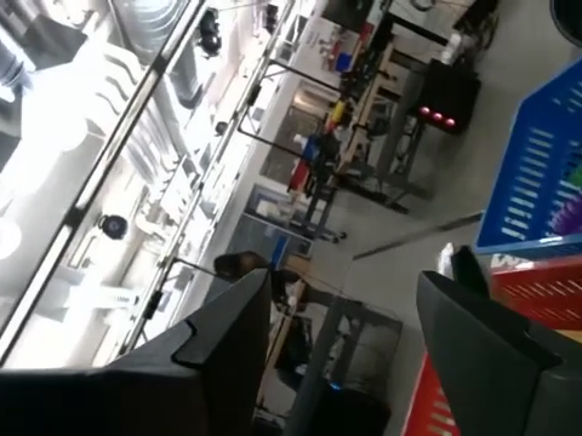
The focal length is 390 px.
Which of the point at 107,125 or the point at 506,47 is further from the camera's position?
the point at 107,125

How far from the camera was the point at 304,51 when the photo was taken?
11.742 ft

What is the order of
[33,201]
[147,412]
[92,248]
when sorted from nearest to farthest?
[147,412]
[33,201]
[92,248]

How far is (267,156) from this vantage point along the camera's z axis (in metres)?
3.819

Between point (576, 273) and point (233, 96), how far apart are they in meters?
3.949

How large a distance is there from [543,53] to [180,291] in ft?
11.105

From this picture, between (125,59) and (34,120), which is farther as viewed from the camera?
(125,59)

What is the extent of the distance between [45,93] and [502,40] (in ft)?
8.891

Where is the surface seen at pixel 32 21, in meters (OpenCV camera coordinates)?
(-1.529, -1.168, 2.418)

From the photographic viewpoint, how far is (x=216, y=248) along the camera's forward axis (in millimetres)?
3786

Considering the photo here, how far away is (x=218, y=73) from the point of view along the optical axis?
379.1 cm

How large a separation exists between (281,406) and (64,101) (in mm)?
2421

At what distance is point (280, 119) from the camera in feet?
12.506

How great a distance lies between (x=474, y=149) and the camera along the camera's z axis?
2.112 meters

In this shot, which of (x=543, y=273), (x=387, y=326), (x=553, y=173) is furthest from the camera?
(x=387, y=326)

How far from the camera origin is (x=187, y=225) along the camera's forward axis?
386.4cm

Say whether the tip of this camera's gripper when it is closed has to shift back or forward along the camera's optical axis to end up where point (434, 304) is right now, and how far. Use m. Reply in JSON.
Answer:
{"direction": "back", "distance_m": 0.019}

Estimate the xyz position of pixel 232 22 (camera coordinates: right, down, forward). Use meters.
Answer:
(-0.525, -1.765, 3.573)

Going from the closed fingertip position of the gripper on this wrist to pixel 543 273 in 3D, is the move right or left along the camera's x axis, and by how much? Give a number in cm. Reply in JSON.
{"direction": "right", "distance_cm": 9.6}

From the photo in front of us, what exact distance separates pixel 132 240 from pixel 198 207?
0.713 m

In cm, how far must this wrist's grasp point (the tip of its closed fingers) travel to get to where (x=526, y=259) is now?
12.5

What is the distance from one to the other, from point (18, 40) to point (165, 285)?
7.451 ft

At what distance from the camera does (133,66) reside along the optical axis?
9.606ft

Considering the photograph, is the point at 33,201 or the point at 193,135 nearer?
the point at 33,201

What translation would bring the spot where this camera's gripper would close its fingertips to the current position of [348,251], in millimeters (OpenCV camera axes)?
(506, 281, 3412)

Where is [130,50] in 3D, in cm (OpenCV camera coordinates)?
(-119.4, -125.4, 300.4)

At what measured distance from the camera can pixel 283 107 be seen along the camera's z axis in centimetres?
381.7
